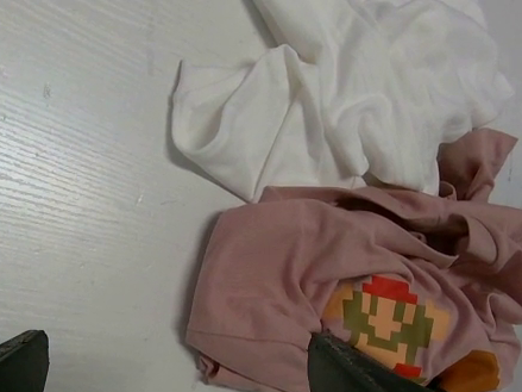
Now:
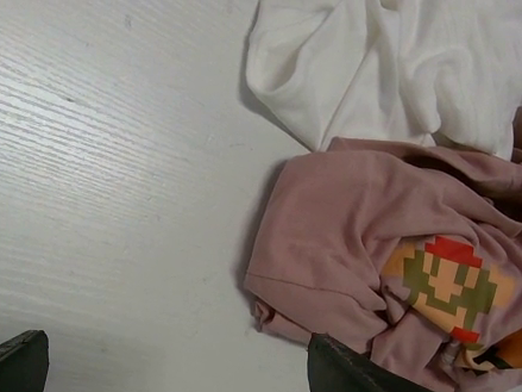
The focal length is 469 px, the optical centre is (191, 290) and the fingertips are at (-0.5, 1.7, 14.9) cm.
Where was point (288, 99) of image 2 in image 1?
[216, 155]
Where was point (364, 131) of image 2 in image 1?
[295, 178]
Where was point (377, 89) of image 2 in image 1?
[304, 138]
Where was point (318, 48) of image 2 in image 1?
[242, 103]
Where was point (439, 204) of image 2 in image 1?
[371, 245]
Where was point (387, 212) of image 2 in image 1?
[322, 257]
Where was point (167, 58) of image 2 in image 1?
[90, 124]
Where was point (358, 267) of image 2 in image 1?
[298, 313]
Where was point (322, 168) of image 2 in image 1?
[255, 220]
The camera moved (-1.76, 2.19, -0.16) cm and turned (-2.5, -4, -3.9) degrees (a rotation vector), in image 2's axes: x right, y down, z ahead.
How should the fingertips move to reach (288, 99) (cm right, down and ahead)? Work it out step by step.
In image 1: (216, 155)
Lens distortion: small
Corrected for the turn = (216, 155) rotated by (2.5, 4, 3.9) degrees = (260, 135)
Shift in y = 135 − 99 = 36 px
Pixels from centre = 135 − 290 = -155 px
Depth = (focal length × move down − pixels from centre × move ahead) ÷ shift = (469 × 2.19 − (-155) × (-0.16)) ÷ 36 = (1027.11 − 24.8) ÷ 36 = 1002.31 ÷ 36 = 27.8 cm
Right of the camera = (x − centre x) × depth ÷ focal length = (288 − 191) × 27.8 ÷ 469 = 5.7 cm
Down from the camera = (y − centre y) × depth ÷ focal length = (99 − 290) × 27.8 ÷ 469 = -11.3 cm
Offset = (right, down, depth) − fingertips = (5.7, -11.3, 27.8) − (-0.5, 1.7, 14.9) = (6.2, -13.0, 12.9) cm
Between the fingers? no
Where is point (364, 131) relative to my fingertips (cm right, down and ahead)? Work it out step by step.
In image 1: (295, 178)
Lens distortion: small
Corrected for the turn = (295, 178) rotated by (2.5, 4, 3.9) degrees = (340, 163)
Shift in y = 163 − 131 = 32 px
Pixels from centre = 163 − 290 = -127 px
Depth = (focal length × move down − pixels from centre × move ahead) ÷ shift = (469 × 2.19 − (-127) × (-0.16)) ÷ 32 = (1027.11 − 20.32) ÷ 32 = 1006.79 ÷ 32 = 31.5 cm
Right of the camera = (x − centre x) × depth ÷ focal length = (364 − 191) × 31.5 ÷ 469 = 11.6 cm
Down from the camera = (y − centre y) × depth ÷ focal length = (131 − 290) × 31.5 ÷ 469 = -10.7 cm
Offset = (right, down, depth) − fingertips = (11.6, -10.7, 31.5) − (-0.5, 1.7, 14.9) = (12.1, -12.4, 16.6) cm
Between the fingers? no
